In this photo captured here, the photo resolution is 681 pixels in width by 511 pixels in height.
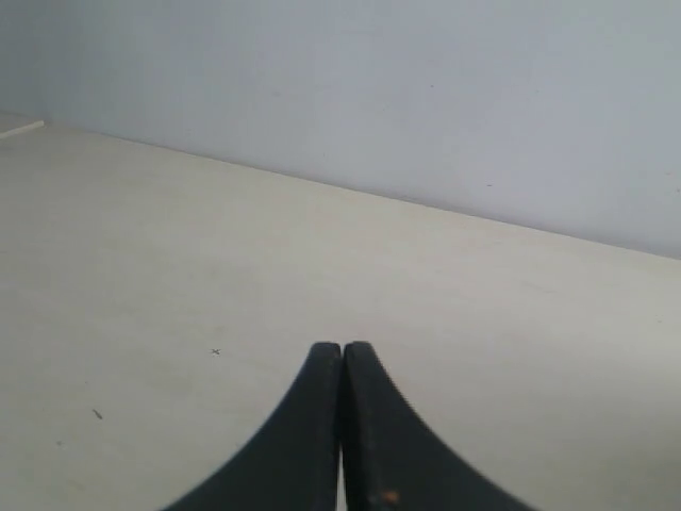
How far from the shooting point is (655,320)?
0.541 metres

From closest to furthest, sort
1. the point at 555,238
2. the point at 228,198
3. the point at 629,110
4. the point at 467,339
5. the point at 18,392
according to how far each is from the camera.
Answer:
1. the point at 18,392
2. the point at 467,339
3. the point at 629,110
4. the point at 555,238
5. the point at 228,198

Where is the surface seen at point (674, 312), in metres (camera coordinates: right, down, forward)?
(0.351, 0.081, 0.555)

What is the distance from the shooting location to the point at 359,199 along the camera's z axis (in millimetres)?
765

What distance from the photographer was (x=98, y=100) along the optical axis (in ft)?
3.080

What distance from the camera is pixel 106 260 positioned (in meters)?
0.604

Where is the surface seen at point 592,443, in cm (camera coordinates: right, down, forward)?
(19.5, 16.0, 40.7)

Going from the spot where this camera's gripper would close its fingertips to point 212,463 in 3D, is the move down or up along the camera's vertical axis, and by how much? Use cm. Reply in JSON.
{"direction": "down", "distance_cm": 13.1}

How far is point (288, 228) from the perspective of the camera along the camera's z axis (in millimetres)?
684

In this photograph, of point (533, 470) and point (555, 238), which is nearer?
point (533, 470)

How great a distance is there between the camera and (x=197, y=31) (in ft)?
2.579

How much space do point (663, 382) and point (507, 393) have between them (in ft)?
0.472

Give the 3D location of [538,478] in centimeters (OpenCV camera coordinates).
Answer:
(14.3, 17.4, 37.9)

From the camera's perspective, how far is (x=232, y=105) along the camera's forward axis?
82.7 cm

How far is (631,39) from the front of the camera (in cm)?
57.0

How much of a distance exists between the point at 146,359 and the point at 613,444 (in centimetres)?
39.0

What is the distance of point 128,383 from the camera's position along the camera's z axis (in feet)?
1.454

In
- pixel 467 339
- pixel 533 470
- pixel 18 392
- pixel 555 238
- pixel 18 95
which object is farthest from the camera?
pixel 18 95

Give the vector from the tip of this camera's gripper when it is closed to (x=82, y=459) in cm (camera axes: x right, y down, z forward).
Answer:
(-18.6, 12.8, 26.1)

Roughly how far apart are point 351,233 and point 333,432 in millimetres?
593

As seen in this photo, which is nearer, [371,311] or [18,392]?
[18,392]

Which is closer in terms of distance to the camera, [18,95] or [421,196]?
[421,196]

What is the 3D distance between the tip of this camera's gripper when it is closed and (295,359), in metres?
0.366

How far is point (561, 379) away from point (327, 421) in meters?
0.439

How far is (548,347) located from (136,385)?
14.66 inches

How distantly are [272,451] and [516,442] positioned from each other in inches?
15.07

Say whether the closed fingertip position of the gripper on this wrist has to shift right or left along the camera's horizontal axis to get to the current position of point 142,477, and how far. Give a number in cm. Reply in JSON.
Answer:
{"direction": "left", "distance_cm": 13.9}
